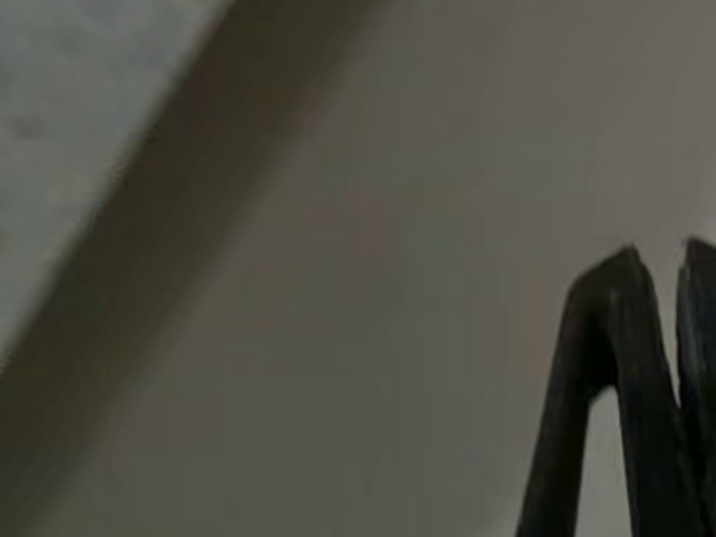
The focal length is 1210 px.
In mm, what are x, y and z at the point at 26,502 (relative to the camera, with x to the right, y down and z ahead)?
(-41, 30, 163)

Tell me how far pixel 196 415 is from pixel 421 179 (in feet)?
0.147

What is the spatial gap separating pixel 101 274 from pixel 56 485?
0.033 m

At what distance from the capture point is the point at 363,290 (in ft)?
0.583

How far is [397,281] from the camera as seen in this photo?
0.594 feet

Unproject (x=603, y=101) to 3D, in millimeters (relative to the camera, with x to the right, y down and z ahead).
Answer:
(39, -26, 190)

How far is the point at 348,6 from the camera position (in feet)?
0.494

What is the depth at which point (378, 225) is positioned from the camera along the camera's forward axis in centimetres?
17.3

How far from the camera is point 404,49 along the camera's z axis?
159 mm

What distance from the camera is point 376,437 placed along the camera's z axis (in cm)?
19.8

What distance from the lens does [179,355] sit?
0.537 feet

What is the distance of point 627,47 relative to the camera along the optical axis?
0.187 m

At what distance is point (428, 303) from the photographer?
188mm

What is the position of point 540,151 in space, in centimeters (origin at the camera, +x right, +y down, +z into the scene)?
(2.8, -1.8, 18.6)
